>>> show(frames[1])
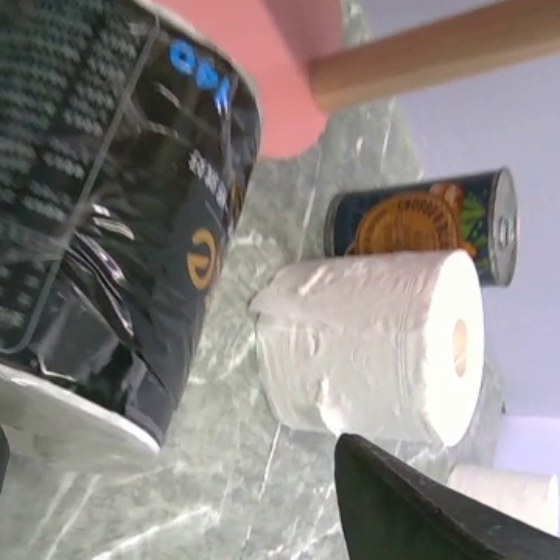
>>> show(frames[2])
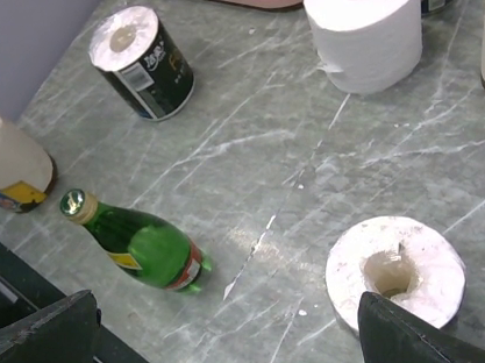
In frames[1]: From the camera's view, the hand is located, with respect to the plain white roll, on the left.
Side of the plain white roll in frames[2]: right.
